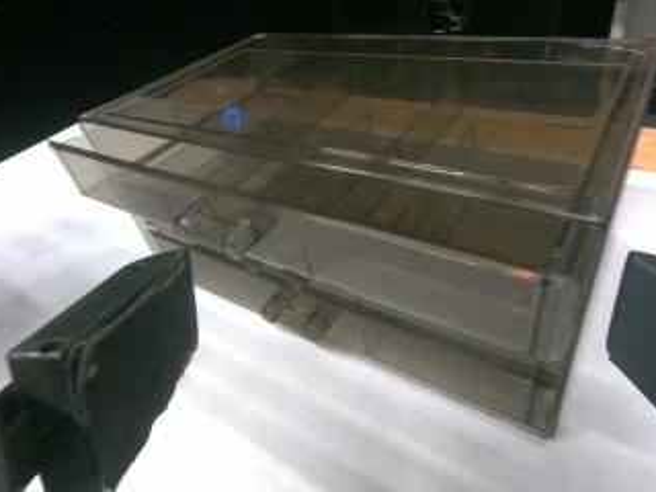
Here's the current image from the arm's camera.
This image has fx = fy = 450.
Q: Need the farther of the spot at [640, 265] and the spot at [39, 177] from the camera.
A: I think the spot at [39, 177].
Q: Verify: the spot at [531, 447] has smaller depth from the camera than the spot at [33, 89].
A: yes
Q: Depth to the spot at [376, 203], please.
A: About 0.14 m from the camera.
Q: From the camera, how far is the spot at [372, 462]?
A: 0.17 m.
